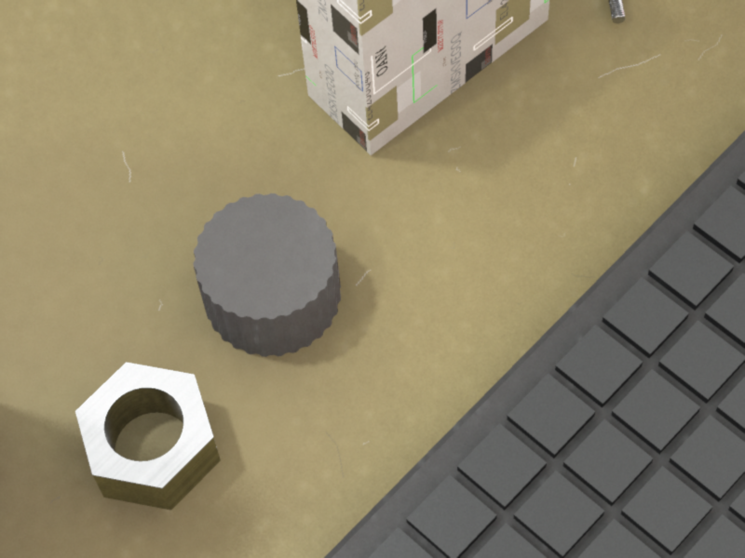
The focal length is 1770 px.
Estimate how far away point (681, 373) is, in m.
0.457
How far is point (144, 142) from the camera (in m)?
0.515
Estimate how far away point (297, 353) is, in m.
0.482
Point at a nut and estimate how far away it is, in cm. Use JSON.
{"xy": [131, 403], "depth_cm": 46.7}
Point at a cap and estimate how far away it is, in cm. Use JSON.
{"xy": [268, 274], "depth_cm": 46.7}
